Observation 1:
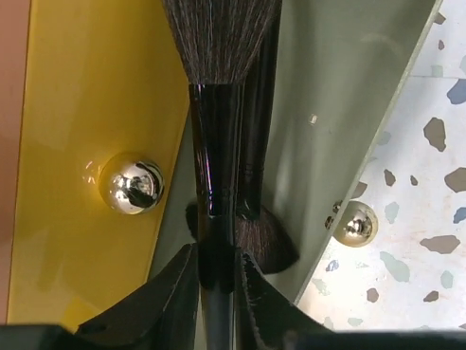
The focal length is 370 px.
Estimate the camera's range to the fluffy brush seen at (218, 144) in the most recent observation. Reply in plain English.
The distance between the camera and the fluffy brush seen at (218, 144) in the most recent observation comes out to 12.4cm.

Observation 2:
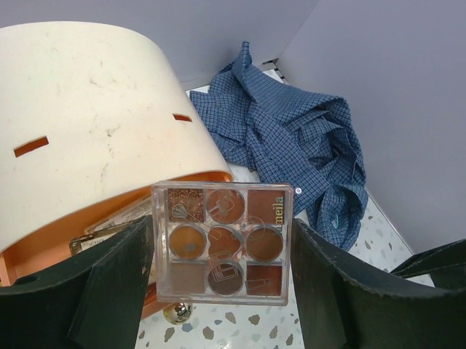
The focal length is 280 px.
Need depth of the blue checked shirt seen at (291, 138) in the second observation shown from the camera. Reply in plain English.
The estimated depth of the blue checked shirt seen at (291, 138) in the second observation shown from the camera is 57.2cm.

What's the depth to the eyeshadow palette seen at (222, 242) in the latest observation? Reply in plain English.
Looking through the camera, the eyeshadow palette seen at (222, 242) in the latest observation is about 13.8cm away.

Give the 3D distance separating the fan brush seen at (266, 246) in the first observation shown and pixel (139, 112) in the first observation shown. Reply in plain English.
The fan brush seen at (266, 246) in the first observation shown and pixel (139, 112) in the first observation shown are 12.1cm apart.

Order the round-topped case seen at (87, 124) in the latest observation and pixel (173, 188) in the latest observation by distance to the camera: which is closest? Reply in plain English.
Comparing the round-topped case seen at (87, 124) in the latest observation and pixel (173, 188) in the latest observation, the smaller distance from the camera belongs to pixel (173, 188) in the latest observation.

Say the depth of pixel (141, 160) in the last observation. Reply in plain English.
The distance between the lens and pixel (141, 160) in the last observation is 20.4cm.

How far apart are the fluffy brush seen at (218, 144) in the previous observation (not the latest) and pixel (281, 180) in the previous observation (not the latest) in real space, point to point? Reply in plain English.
The direct distance between the fluffy brush seen at (218, 144) in the previous observation (not the latest) and pixel (281, 180) in the previous observation (not the latest) works out to 10.6cm.

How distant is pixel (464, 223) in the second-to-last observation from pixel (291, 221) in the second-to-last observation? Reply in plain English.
Going straight from pixel (291, 221) in the second-to-last observation to pixel (464, 223) in the second-to-last observation covers 10.2cm.

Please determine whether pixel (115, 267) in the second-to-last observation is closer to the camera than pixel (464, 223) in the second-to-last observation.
yes

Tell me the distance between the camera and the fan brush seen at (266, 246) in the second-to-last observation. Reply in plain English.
The photo places the fan brush seen at (266, 246) in the second-to-last observation at a depth of 22.1cm.

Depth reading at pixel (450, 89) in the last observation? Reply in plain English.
The photo places pixel (450, 89) in the last observation at a depth of 53.9cm.

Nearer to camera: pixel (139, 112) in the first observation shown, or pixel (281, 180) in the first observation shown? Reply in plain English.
Weighing pixel (139, 112) in the first observation shown against pixel (281, 180) in the first observation shown for camera distance, the nearer is pixel (139, 112) in the first observation shown.

